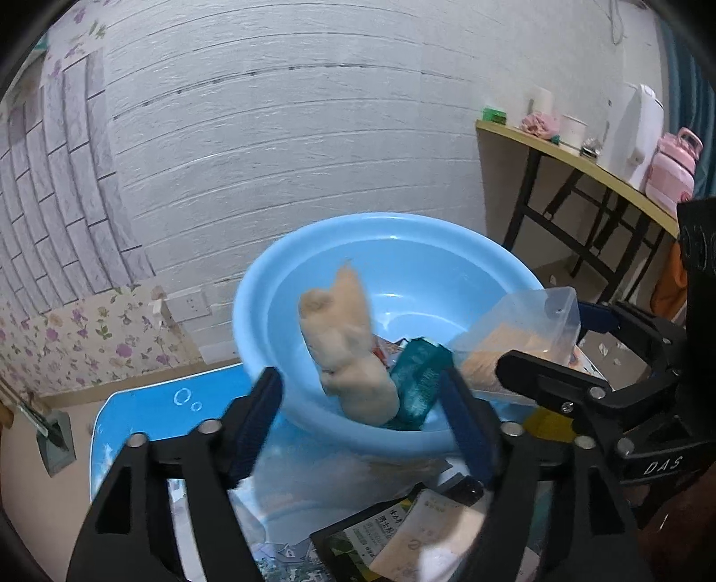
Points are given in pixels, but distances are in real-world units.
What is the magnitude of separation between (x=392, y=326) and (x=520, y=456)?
0.240 m

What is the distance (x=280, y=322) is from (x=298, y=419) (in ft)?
0.386

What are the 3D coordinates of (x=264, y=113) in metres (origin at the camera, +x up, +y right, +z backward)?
(0.371, -0.190, -0.432)

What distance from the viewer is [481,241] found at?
261 mm

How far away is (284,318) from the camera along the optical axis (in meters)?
0.235

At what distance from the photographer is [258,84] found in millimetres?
385

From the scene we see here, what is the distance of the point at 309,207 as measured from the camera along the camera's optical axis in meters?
0.613

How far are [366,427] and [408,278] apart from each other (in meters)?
0.215

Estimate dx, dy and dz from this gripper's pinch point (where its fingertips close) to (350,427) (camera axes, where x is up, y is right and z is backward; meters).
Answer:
(-0.026, -0.004, 0.010)

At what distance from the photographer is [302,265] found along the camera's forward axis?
0.871 ft

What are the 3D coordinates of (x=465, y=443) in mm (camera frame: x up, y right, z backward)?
(-49, 36, -80)

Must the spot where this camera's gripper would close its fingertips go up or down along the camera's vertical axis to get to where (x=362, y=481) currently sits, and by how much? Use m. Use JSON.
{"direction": "down", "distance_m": 0.087}

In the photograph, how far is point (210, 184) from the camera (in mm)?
482

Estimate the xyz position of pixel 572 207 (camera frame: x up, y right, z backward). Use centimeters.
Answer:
(42.8, 99.6, -94.6)

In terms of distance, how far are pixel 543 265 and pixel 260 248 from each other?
1380mm

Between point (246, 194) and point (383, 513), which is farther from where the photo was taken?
point (246, 194)

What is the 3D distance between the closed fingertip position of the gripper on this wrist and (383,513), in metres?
0.107

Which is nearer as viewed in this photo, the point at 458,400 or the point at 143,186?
the point at 458,400

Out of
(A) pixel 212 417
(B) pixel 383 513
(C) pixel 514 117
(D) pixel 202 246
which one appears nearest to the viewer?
(B) pixel 383 513

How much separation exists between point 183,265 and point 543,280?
5.163 ft

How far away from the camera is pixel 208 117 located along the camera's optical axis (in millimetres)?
388

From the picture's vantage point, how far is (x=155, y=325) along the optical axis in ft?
2.068

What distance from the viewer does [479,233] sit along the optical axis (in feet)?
2.904

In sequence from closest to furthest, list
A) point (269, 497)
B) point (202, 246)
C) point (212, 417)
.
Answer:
point (269, 497) → point (212, 417) → point (202, 246)

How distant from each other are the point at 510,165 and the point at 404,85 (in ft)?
1.555

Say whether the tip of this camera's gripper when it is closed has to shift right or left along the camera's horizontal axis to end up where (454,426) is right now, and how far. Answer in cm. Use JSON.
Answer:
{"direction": "right", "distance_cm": 3.6}

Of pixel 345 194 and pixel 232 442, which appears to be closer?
pixel 232 442
